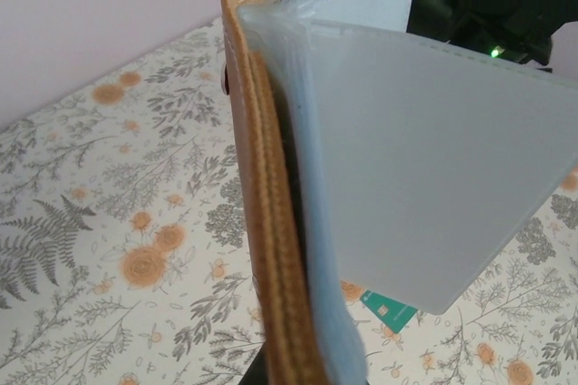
TCP lateral offset to the teal card near [393, 313]	9.9 cm to the right
approach-axis distance from the gripper tips to the teal card near [393, 313]	27.2 cm
